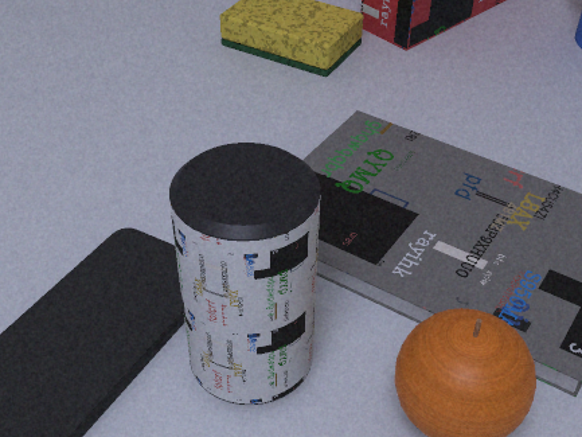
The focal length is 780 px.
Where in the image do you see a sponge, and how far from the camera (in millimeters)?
[292, 30], 640 millimeters

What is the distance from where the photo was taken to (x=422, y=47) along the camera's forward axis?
2.236ft

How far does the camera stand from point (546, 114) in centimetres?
60.5

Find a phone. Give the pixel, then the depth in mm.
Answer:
(66, 356), 409 mm

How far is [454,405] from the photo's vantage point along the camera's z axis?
1.121 ft

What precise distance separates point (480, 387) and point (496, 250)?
0.474ft

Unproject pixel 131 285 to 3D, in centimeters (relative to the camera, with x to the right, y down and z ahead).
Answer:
(-9.2, 3.9, 44.9)

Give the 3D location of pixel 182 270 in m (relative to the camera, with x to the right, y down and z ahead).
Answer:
(-0.049, 0.024, 0.353)

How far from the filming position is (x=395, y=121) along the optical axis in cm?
59.4

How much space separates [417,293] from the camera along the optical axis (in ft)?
1.44

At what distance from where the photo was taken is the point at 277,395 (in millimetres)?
392

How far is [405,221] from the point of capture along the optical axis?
0.49 m

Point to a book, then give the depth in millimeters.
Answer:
(473,241), 473 millimeters

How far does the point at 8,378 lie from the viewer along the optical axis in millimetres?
399
